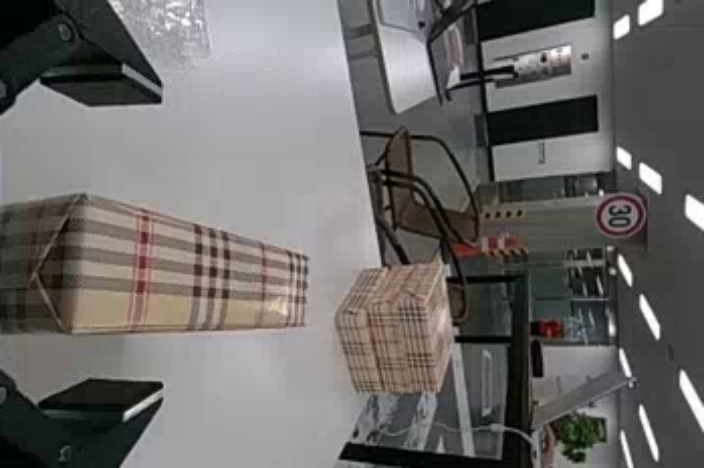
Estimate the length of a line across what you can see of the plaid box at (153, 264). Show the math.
Physical size ~ 2.9 cm
Opposite edges: (153, 212), (153, 331)
Size in pixels = 331 - 212 = 119 px
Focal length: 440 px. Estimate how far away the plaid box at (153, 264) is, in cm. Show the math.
Depth = focal length * physical size / size in pixels = 440 * 2.9 / 119 = 10.7 cm
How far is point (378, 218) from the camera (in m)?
1.275
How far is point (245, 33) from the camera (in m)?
0.334
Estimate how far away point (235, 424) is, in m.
0.291
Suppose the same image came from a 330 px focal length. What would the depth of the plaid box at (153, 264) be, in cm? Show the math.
Depth = focal length * physical size / size in pixels = 330 * 2.9 / 119 = 8.0 cm
